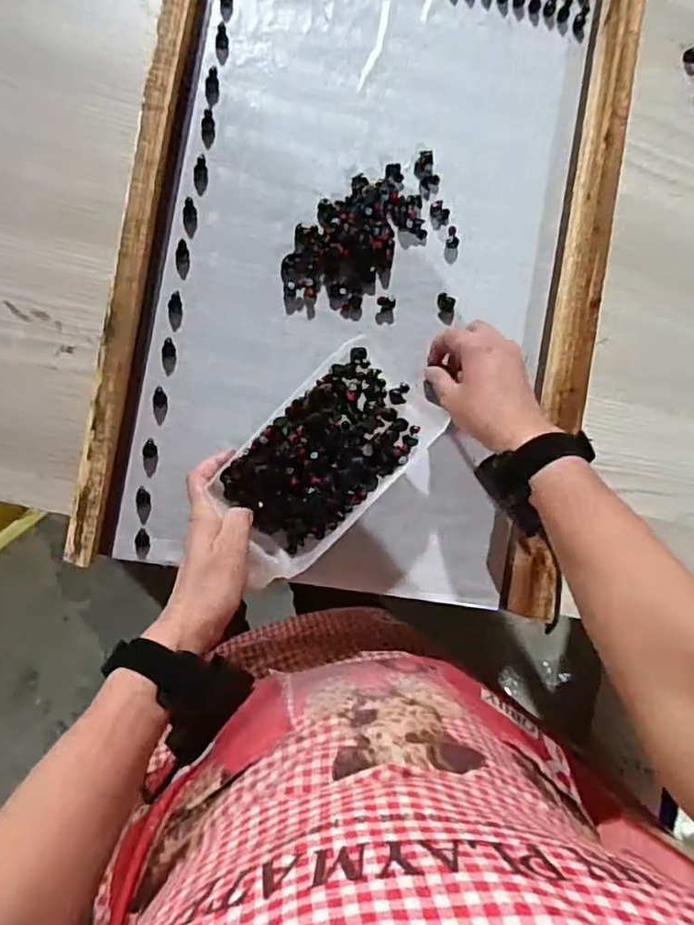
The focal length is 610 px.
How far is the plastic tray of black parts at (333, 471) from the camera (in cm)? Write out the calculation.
Edge pixels: (430, 404), (251, 586)
True span ~ 20.3 cm
Span in the image = sqrt((430 - 251)**2 + (586 - 404)**2) = 255 px
Distance = focal length * true span / span in the image = 610 * 20.3 / 255 = 48.6 cm
